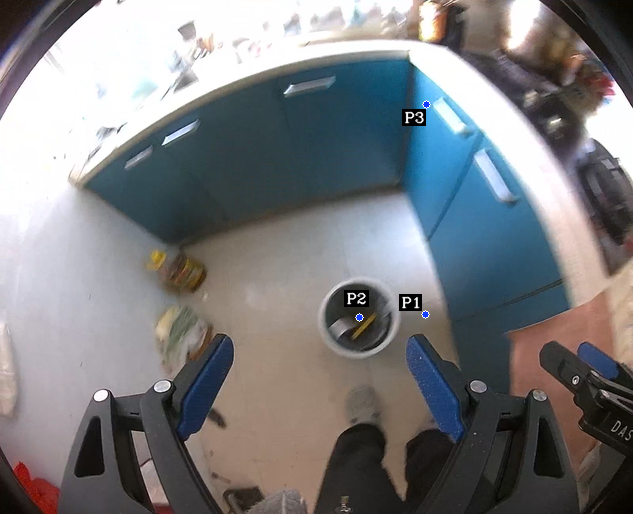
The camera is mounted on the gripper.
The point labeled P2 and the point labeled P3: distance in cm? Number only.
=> 73.4
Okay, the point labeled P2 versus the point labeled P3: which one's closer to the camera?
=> point labeled P3
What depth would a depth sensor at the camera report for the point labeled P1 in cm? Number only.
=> 93.3
